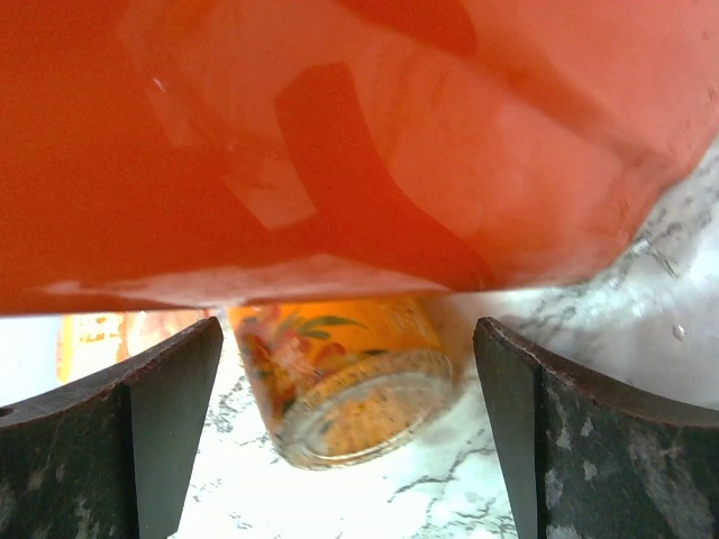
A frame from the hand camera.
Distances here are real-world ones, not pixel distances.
how far between pixel column 387, row 493 and pixel column 84, row 478 -> Around 13.2 cm, point to point.
From where this photo was taken, how far away is pixel column 84, row 478? -> The camera is 7.8 cm from pixel column 84, row 478.
How far from pixel column 176, row 472 is pixel column 101, row 467? -> I get 3.5 cm.
In three-dimensional space, how far apart are pixel column 697, row 353 and pixel column 387, row 335? -> Close to 7.9 cm.
I'd like to know which is nearer the camera: pixel column 176, row 472 or pixel column 101, row 467. -> Looks like pixel column 101, row 467.
which one closer to camera, pixel column 546, row 445 or pixel column 387, row 493? -> I'd say pixel column 546, row 445.
